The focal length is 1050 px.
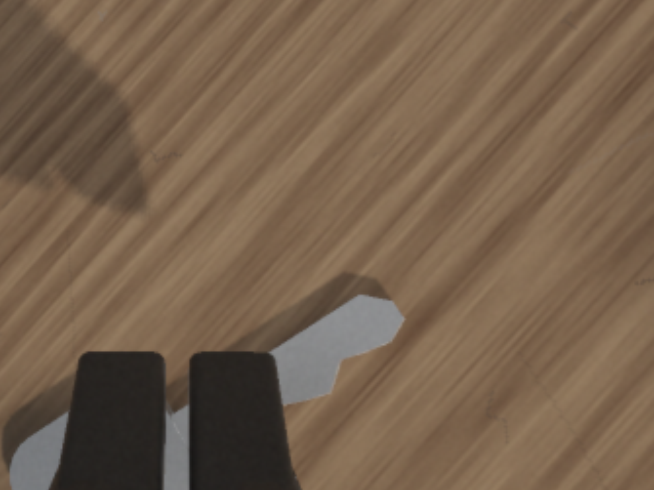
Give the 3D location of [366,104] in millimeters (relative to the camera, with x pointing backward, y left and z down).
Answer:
(-142, -5, -19)

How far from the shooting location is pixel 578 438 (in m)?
0.132

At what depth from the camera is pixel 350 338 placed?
0.445 feet

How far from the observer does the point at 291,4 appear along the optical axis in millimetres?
146

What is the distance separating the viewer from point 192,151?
0.145m

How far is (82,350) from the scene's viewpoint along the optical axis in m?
0.143

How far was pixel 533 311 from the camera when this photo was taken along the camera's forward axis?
135 mm

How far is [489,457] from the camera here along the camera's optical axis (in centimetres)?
13.4

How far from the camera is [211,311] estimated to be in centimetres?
14.1

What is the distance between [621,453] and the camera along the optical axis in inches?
5.17

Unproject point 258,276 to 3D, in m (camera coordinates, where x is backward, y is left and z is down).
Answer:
(-0.141, 0.009, 0.004)
